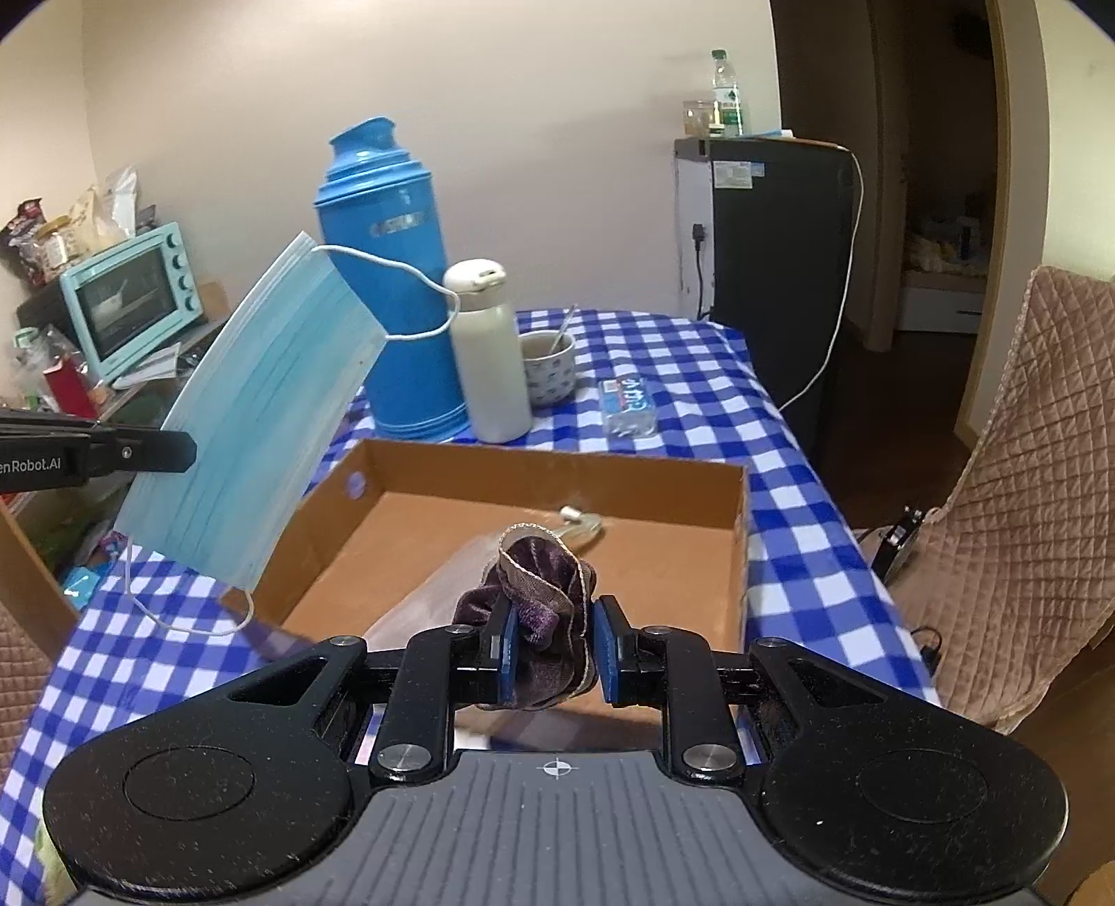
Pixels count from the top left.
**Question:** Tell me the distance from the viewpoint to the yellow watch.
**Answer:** not in this picture

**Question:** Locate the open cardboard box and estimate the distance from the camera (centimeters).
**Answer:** <741, 531>, 33.4 cm

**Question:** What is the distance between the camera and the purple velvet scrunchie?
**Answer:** about 12.8 cm

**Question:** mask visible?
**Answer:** yes

